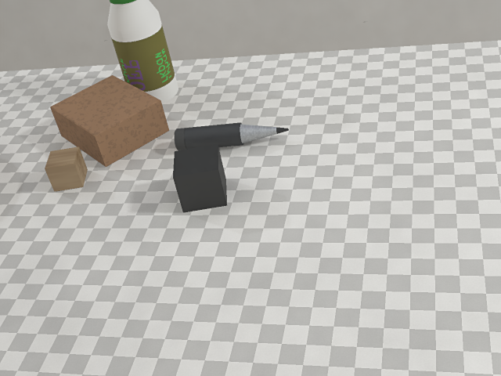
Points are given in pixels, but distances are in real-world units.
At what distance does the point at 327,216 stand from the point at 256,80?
20.8 centimetres

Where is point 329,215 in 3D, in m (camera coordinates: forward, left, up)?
(0.482, -0.053, -0.019)

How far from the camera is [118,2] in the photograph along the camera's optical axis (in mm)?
592

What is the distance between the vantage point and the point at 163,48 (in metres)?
0.624

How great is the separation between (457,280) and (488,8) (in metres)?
0.548

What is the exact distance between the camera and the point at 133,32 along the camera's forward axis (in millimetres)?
599

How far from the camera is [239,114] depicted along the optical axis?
0.605 m

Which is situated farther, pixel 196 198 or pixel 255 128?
pixel 255 128

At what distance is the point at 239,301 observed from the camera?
1.421ft

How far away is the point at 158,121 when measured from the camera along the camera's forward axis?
59.1 cm

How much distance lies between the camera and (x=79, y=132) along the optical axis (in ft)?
1.907

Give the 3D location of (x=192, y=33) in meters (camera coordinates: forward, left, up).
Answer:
(0.960, 0.077, 0.207)

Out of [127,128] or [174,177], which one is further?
[127,128]

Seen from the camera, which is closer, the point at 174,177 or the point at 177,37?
the point at 174,177

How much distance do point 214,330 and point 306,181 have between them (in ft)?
0.479

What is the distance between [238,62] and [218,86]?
45mm

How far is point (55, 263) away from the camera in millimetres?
490
